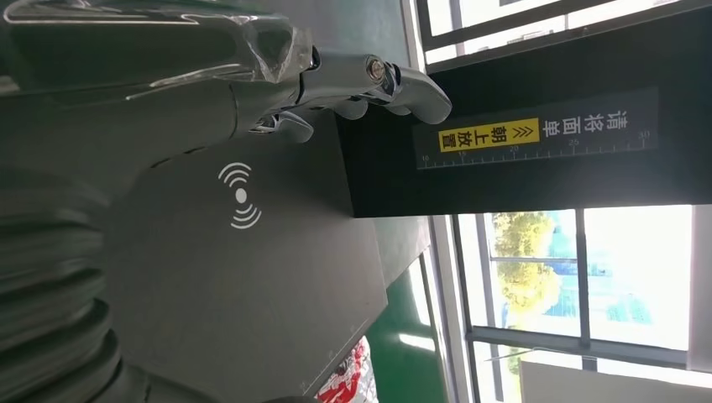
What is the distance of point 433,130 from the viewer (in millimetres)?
328
